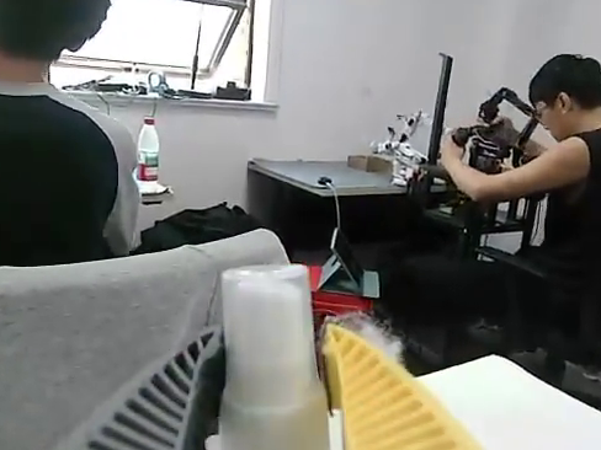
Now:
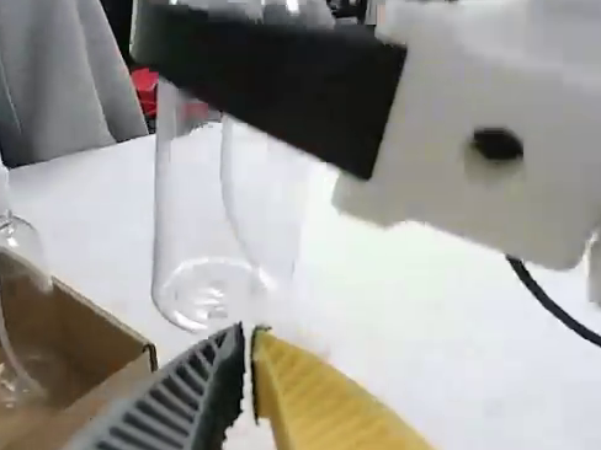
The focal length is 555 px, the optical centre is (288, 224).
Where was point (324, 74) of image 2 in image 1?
moved
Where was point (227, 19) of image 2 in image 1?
moved
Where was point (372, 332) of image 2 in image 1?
out of view
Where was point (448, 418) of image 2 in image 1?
out of view
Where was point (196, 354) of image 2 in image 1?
on the gripper
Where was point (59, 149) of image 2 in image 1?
hidden
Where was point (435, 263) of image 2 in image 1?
out of view
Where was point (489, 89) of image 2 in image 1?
out of view
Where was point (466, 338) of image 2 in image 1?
out of view
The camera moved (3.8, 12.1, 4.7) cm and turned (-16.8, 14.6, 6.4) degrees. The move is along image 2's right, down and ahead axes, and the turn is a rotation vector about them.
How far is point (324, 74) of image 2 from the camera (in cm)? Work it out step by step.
In image 1: it moved, so can't triangulate
Depth ≈ 8.5 cm
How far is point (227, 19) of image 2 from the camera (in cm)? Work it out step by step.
In image 1: it moved, so can't triangulate
Depth ≈ 8.9 cm
